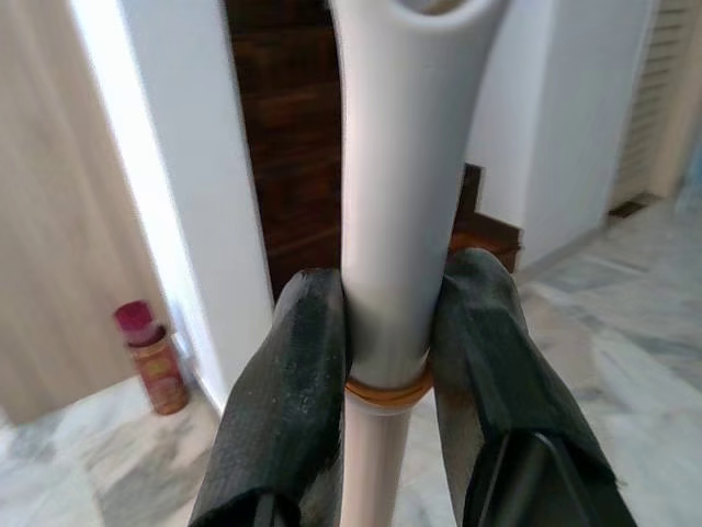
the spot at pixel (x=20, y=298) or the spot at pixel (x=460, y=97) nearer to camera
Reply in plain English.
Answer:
The spot at pixel (x=460, y=97), I think.
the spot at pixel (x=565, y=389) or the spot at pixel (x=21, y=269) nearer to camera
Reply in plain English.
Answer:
The spot at pixel (x=565, y=389), I think.
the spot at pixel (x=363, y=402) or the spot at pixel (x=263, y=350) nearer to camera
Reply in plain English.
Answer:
The spot at pixel (x=263, y=350), I think.
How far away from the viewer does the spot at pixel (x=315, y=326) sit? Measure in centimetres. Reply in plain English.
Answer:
Estimated at 7.2 cm.
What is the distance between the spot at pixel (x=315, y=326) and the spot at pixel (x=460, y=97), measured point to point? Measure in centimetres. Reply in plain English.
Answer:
It comes to 4.1 cm.
